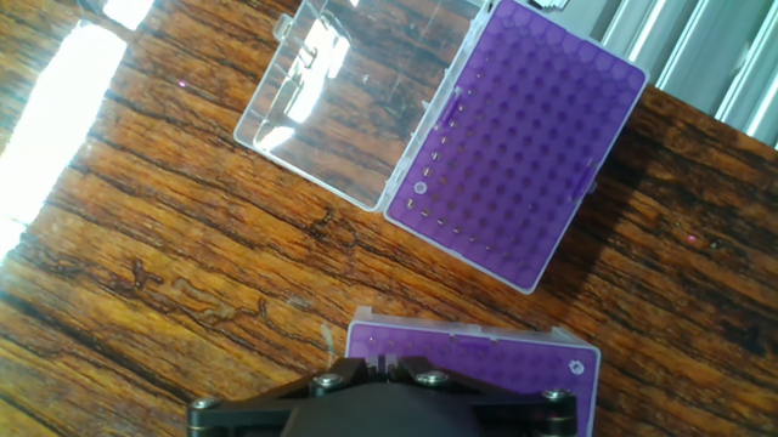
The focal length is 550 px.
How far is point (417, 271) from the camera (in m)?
0.31
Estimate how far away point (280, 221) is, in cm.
30.6
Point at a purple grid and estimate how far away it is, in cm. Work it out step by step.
Pixel: (517, 145)
Edge pixels: (458, 252), (575, 37)
Apparent size = √((575 − 458)² + (252 − 37)²) = 245 px
Actual size ≈ 11.7 cm
Distance = focal length × actual size / apparent size = 550 × 11.7 / 245 = 26.3 cm
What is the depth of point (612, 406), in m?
0.31
